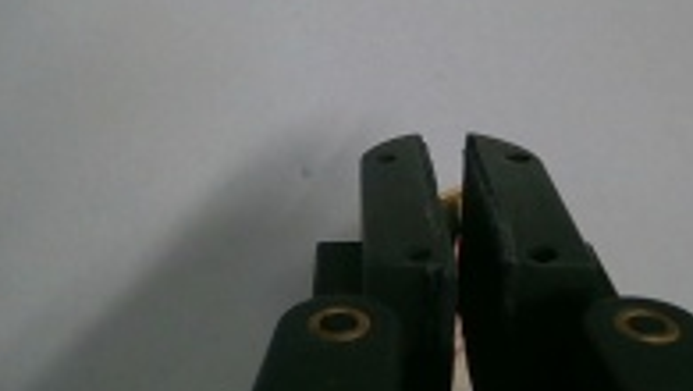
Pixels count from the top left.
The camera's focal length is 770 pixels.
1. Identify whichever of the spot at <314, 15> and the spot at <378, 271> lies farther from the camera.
the spot at <314, 15>
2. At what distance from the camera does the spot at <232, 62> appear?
126 mm
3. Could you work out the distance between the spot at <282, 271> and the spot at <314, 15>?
47 mm
